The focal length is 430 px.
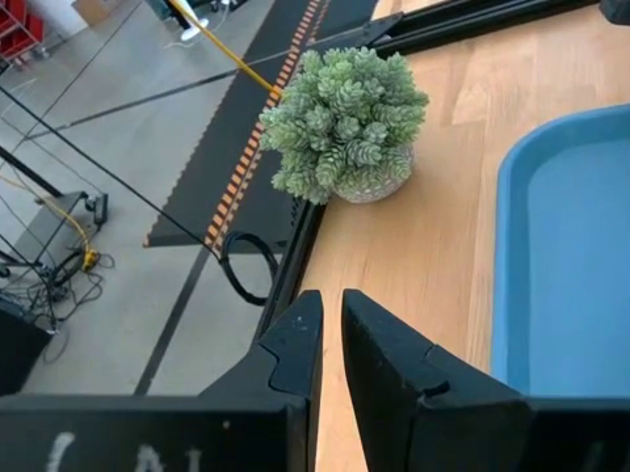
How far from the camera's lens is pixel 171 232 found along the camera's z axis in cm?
211.4

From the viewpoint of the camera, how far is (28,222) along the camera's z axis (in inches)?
105.10

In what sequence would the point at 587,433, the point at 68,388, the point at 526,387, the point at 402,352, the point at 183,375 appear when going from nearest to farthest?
1. the point at 587,433
2. the point at 402,352
3. the point at 526,387
4. the point at 183,375
5. the point at 68,388

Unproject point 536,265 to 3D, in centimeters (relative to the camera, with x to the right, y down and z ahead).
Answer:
(16.6, 2.2, 32.8)

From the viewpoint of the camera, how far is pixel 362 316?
88 millimetres

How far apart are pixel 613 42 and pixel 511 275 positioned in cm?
28.3

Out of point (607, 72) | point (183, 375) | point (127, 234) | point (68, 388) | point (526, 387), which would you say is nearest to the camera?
point (526, 387)

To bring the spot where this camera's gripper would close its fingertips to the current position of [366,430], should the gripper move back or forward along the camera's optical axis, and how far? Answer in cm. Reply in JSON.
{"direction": "back", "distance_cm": 2.6}

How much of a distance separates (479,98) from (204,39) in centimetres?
350.8

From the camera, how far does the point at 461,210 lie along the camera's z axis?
388 mm

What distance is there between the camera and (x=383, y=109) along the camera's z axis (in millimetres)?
357

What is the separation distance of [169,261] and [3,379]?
912 mm

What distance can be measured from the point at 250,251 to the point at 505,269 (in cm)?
146.9

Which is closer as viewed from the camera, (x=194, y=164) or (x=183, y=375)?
(x=183, y=375)

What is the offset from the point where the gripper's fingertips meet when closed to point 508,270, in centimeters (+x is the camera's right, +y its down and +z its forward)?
(13.6, 0.5, 20.7)

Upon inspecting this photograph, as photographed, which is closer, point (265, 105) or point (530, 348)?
point (530, 348)

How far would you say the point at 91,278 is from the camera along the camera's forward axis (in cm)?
220.1

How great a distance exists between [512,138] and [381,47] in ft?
0.819

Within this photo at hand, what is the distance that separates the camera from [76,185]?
2.939 m

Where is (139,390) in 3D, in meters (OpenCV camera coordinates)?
(-0.678, 0.596, 1.596)

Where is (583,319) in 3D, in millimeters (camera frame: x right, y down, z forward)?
(179, 56, 292)

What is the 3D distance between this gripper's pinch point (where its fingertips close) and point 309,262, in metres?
0.322

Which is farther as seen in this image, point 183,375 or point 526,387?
point 183,375

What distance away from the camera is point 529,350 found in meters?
0.294

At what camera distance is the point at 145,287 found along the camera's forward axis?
1951 millimetres

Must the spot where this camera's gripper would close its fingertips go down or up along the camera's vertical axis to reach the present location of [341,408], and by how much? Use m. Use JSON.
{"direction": "down", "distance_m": 0.113}

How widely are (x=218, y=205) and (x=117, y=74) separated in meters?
2.828
